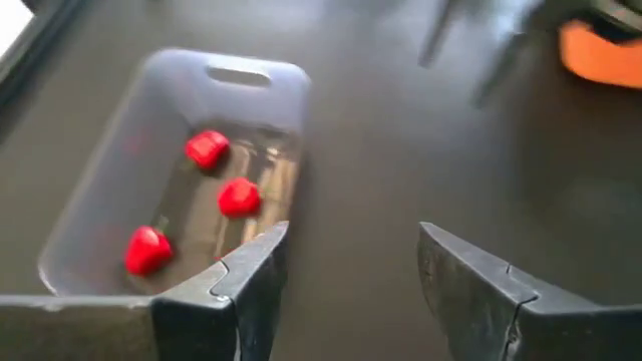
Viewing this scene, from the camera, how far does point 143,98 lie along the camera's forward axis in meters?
0.259

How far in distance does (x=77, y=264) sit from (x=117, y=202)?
0.051m

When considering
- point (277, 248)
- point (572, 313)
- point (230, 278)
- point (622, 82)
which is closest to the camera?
point (572, 313)

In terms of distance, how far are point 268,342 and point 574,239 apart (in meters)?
0.305

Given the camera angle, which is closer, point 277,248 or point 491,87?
point 277,248

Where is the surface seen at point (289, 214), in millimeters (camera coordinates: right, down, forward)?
(-31, 27, 292)

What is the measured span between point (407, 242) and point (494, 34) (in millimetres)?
275

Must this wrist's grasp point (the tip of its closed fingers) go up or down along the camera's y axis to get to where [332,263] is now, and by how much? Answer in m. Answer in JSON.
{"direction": "down", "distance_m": 0.048}

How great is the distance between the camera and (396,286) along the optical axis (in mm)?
267

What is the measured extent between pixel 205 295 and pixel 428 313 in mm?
239

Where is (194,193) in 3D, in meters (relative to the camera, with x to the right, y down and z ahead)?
(-0.119, 0.008, 0.298)

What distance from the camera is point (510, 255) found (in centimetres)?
27.6

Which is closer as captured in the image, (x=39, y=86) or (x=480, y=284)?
(x=480, y=284)

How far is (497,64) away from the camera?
0.359 metres

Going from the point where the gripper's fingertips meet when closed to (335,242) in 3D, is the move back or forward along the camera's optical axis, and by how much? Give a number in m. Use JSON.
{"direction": "forward", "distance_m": 0.172}

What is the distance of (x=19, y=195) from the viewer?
0.984 ft

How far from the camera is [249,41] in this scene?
0.374 metres

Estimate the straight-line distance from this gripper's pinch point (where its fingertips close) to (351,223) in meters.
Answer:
0.180

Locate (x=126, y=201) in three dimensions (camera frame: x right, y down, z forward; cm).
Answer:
(-15.6, 1.3, 25.6)

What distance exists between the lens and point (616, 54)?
12.10 inches

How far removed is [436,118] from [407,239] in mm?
132

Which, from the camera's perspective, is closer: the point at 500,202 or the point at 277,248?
the point at 277,248

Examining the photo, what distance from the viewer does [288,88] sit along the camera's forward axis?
10.75 inches

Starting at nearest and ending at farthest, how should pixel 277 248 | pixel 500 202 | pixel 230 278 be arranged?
pixel 230 278 → pixel 277 248 → pixel 500 202

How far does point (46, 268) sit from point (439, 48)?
0.403 meters

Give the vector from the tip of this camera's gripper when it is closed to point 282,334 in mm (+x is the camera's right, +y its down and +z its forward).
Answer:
(-43, 99, 144)

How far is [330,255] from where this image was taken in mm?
278
